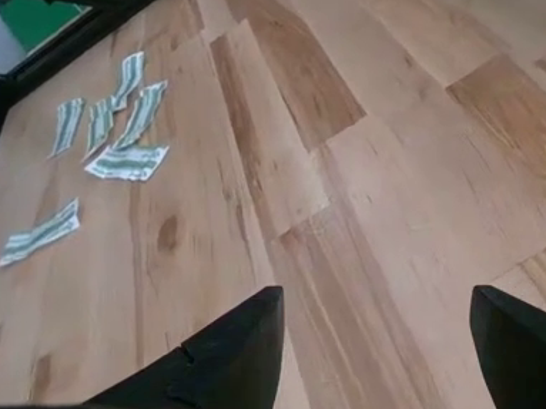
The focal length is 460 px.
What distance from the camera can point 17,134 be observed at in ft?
2.028

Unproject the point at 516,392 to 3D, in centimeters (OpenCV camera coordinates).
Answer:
(4.4, 3.4, 7.7)

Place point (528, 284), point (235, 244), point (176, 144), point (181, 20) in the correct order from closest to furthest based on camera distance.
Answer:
point (528, 284) < point (235, 244) < point (176, 144) < point (181, 20)

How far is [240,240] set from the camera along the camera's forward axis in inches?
11.00

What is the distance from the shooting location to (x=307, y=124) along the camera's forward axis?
30.8cm

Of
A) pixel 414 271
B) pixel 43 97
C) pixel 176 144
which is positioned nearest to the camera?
pixel 414 271

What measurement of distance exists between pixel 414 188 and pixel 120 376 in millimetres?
193

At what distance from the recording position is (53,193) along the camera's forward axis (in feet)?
1.513

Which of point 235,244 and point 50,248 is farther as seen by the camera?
point 50,248

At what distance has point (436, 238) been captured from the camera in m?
0.205

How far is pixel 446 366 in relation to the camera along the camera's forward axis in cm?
17.0

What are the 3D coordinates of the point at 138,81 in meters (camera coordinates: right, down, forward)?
(-0.136, -0.126, 0.507)

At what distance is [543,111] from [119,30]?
58.3 centimetres

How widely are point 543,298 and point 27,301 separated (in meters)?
0.357

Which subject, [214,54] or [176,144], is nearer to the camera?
[176,144]

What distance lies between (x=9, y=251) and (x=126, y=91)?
0.189m

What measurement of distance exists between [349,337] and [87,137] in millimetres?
385

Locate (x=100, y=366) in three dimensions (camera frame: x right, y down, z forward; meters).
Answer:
(-0.100, 0.096, 0.284)

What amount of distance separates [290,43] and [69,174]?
24.2 centimetres

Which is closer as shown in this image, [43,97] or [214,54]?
[214,54]

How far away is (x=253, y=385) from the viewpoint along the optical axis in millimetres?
79

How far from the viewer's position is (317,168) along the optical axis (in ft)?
0.913

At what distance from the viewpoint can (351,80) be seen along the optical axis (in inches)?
12.21
